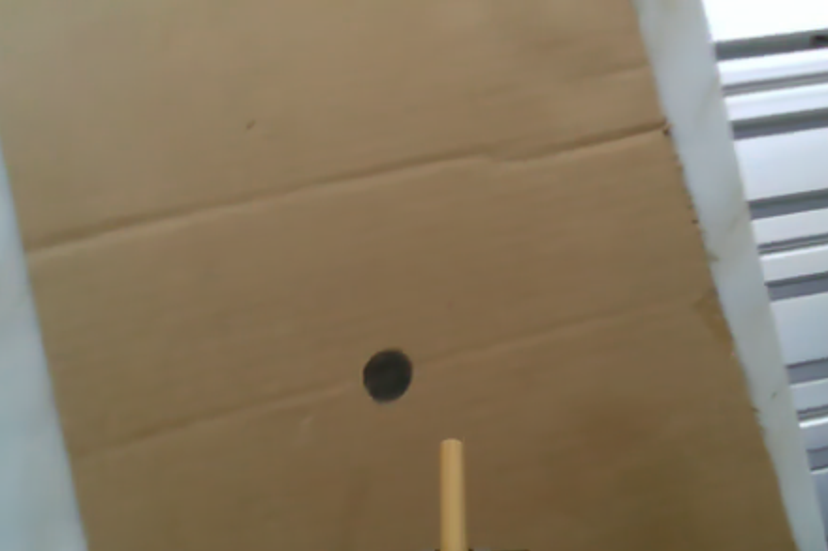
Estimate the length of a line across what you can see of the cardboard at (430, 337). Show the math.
True size ~ 29.6 cm
Edge pixels: (44, 337), (729, 337)
Size in the image = 729 - 44 = 685 px
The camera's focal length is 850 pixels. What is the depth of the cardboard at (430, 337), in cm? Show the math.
Depth = focal length * true size / size in the image = 850 * 29.6 / 685 = 36.7 cm
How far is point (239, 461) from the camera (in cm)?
35.4
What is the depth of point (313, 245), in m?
0.37
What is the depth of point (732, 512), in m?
0.38
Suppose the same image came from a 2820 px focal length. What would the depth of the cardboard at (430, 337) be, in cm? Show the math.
Depth = focal length * true size / size in the image = 2820 * 29.6 / 685 = 121.9 cm
